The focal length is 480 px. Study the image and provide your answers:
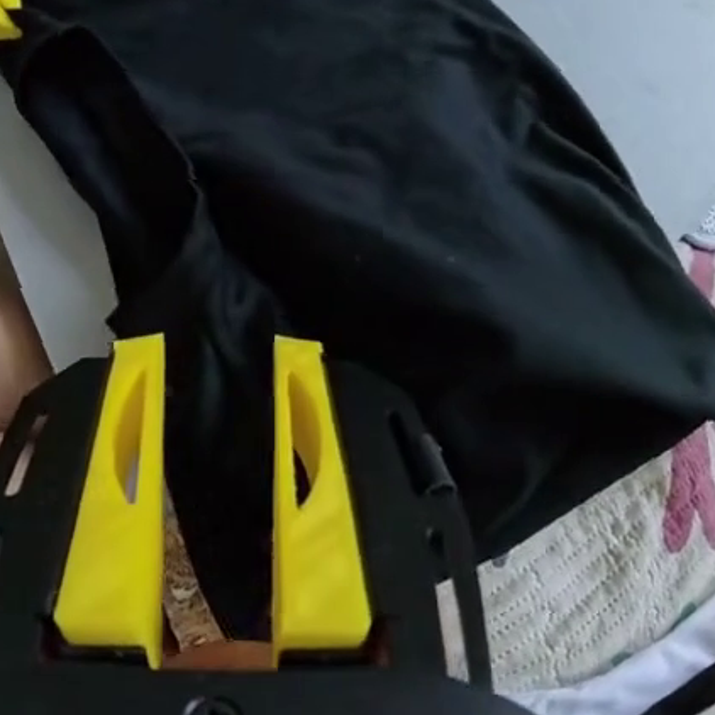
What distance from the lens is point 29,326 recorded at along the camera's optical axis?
271mm

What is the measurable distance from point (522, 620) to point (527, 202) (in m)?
0.261

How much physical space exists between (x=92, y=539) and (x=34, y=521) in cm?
1.1

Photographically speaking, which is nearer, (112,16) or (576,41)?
(112,16)

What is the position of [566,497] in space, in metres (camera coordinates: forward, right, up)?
(0.285, 0.134, -0.084)

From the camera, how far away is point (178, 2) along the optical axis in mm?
295

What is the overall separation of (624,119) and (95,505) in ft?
1.534

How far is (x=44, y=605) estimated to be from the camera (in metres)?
0.052

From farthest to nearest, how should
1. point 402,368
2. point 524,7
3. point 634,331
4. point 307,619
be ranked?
point 524,7
point 634,331
point 402,368
point 307,619

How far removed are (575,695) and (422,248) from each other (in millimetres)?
273

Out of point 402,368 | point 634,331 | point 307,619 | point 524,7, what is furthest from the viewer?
point 524,7

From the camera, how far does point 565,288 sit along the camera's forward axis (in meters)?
0.294

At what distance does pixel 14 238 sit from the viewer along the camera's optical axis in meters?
0.241

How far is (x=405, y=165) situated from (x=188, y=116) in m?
0.138

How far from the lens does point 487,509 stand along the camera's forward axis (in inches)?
10.00

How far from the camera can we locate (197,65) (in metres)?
0.285

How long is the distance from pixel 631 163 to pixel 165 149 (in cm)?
35.5

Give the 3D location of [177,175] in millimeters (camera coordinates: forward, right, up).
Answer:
(241, -97, 103)

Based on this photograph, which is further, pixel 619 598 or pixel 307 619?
pixel 619 598

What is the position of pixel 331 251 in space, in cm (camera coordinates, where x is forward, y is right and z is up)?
(22.3, -1.1, 5.0)

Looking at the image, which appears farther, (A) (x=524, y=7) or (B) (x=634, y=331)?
(A) (x=524, y=7)

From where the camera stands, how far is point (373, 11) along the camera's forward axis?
0.332m

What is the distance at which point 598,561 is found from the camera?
29.5 centimetres
